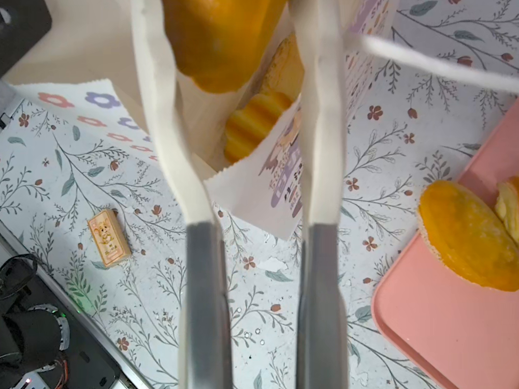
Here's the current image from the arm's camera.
Compared with the left side of the image, does the right side show more or less of the round bun?
More

Would the NumPy slice img[:, img.shape[1] // 2:] include the round bun?
Yes

Pushing the pink tray at pixel x=471, y=335 from its left side in the image, would it travel toward the edge or the middle of the photo?
The edge

